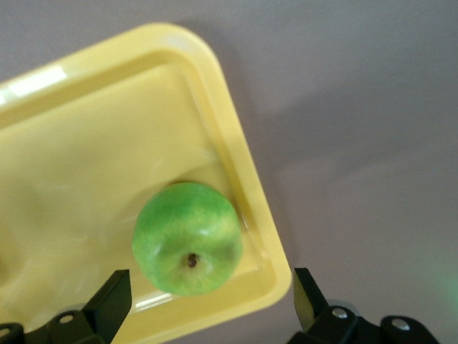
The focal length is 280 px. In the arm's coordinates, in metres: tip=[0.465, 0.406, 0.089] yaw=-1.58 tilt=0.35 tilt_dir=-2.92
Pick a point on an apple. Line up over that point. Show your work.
Apple: pixel (188, 237)
Where the gripper would land: (211, 248)
Offset right in the picture ≈ -0.014 m
Offset up in the picture ≈ 0.010 m
Picture right, in the arm's axes = (cos(yaw), sin(yaw)) = (cos(-1.58), sin(-1.58)) = (-0.009, -1.000)
Picture up, in the arm's axes = (-sin(yaw), cos(yaw)) = (1.000, -0.009)
Move = offset right × picture right + offset up × picture up = -0.014 × (-0.009, -1.000) + 0.010 × (1.000, -0.009) = (0.010, 0.014) m
New position = tip + move = (0.465, 0.406) + (0.010, 0.014) = (0.475, 0.420) m
Distance to move = √(0.010² + 0.014²) = 0.017 m
Lined up before moving (within 0.02 m)? 0.017 < 0.02, so yes
